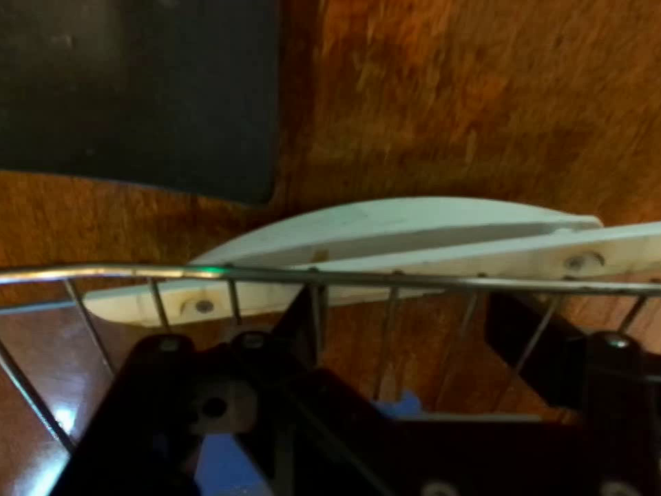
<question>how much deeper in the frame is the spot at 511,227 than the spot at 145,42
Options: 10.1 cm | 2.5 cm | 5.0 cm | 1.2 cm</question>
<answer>2.5 cm</answer>
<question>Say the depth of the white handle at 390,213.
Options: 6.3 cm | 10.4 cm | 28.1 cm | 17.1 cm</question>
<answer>17.1 cm</answer>
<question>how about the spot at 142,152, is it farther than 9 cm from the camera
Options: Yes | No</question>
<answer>Yes</answer>
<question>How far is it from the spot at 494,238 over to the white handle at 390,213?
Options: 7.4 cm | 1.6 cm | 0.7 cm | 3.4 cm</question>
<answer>3.4 cm</answer>
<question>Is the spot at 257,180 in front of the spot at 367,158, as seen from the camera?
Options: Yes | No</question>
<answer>Yes</answer>
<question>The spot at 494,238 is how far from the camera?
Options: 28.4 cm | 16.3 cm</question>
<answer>16.3 cm</answer>
